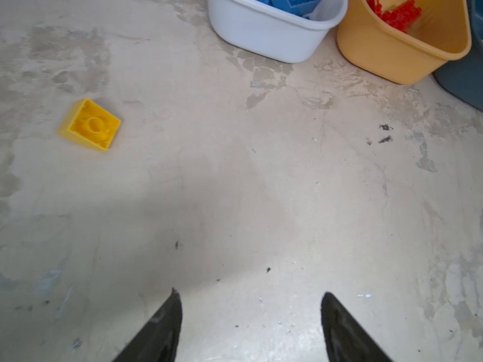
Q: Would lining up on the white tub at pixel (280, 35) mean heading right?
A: Yes.
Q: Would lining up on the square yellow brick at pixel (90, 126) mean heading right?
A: No.
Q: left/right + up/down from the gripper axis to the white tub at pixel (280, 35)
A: 3.6cm to the right / 11.8cm up.
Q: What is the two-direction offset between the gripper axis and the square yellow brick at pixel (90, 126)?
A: 13.9cm to the left / 4.5cm up.
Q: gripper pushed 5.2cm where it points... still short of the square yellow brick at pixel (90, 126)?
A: Yes.
